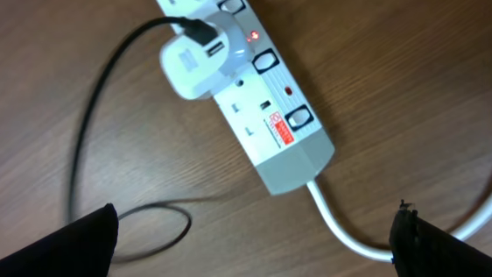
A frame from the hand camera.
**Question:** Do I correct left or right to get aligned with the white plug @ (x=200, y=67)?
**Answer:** Left.

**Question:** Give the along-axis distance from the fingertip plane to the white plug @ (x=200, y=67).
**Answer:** 13.2 centimeters.

